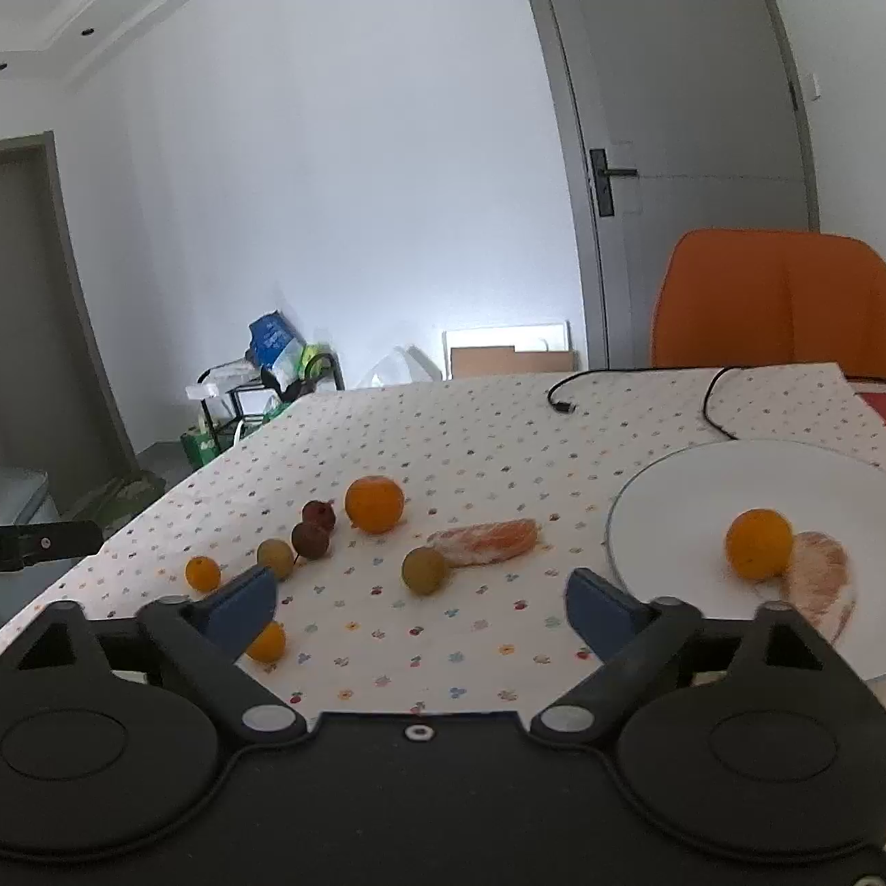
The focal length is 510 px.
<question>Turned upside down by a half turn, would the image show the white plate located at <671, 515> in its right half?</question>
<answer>No</answer>
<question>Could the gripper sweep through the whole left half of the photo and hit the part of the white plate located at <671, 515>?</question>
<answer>No</answer>
